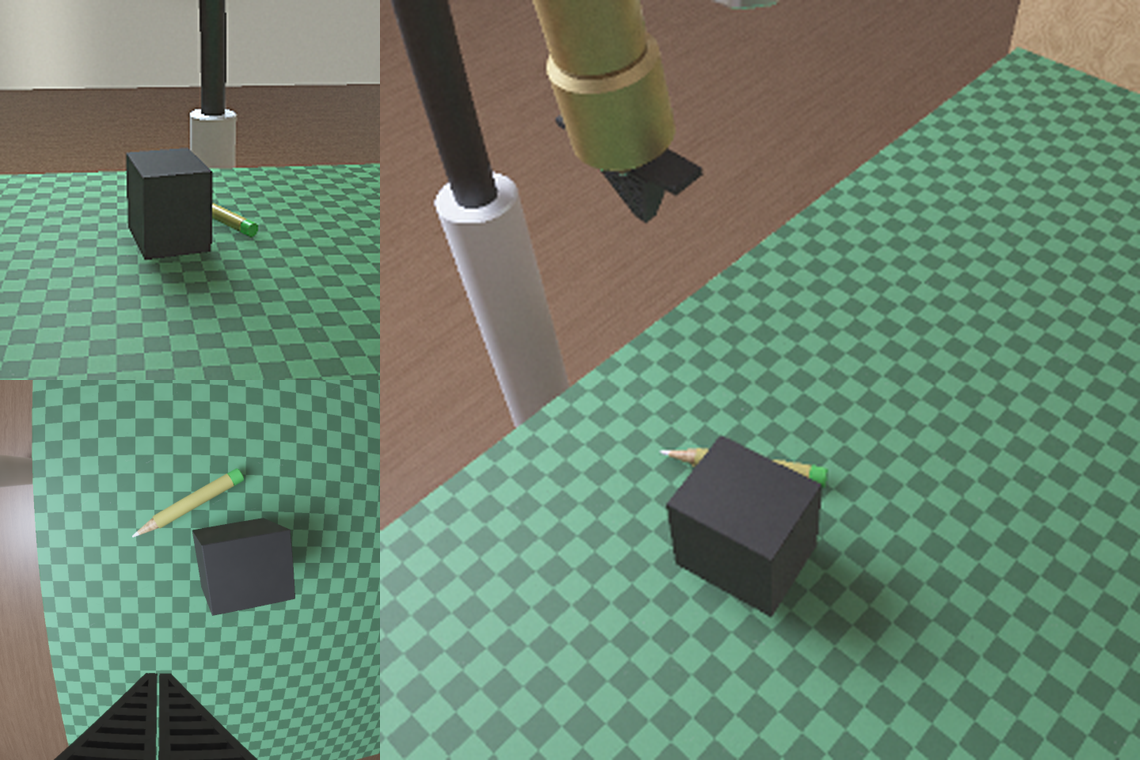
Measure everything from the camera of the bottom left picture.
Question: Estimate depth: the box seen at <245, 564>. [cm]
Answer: I'd say 32.2 cm.

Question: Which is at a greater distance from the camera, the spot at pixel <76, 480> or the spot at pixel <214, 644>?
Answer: The spot at pixel <214, 644> is the more distant one.

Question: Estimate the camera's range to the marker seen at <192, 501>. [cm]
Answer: 37.4 cm from the camera.

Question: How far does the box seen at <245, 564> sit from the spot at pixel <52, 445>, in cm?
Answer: Estimated: 26.0 cm.

